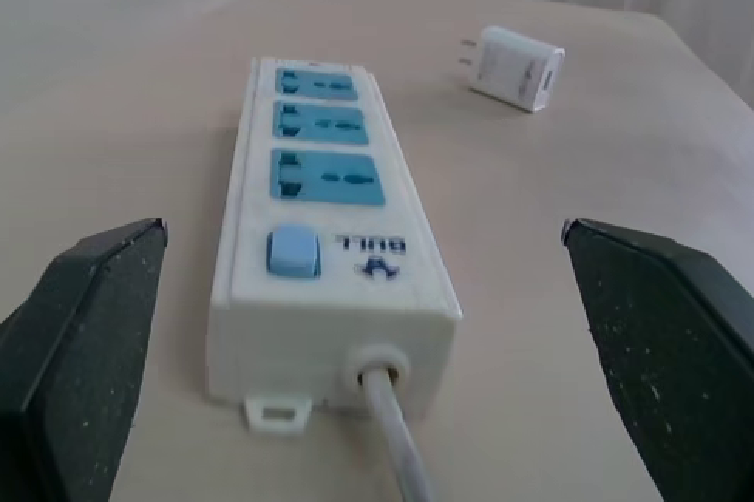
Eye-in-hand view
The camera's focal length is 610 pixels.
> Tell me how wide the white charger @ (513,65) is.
Around 4.6 centimetres across.
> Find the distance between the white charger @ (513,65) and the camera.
The camera is 34.4 centimetres from the white charger @ (513,65).
